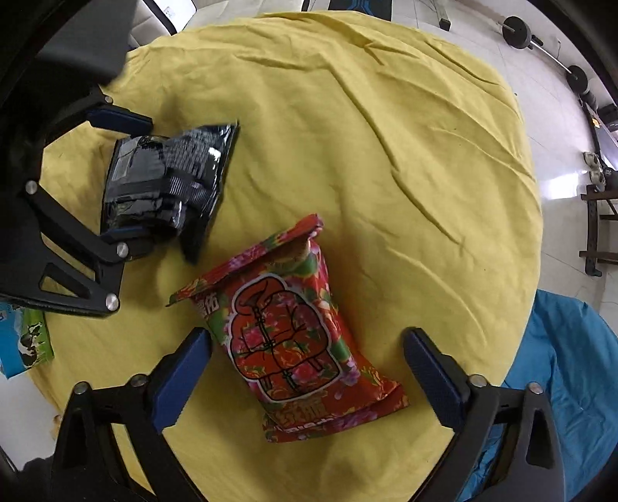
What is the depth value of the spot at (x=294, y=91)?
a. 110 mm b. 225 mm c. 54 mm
a.
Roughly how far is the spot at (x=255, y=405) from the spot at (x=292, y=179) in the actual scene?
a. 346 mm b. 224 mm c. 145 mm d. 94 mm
c.
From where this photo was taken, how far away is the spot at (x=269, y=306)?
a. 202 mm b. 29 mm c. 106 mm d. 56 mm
c.
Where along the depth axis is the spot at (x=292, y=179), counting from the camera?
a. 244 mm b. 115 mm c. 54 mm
b.
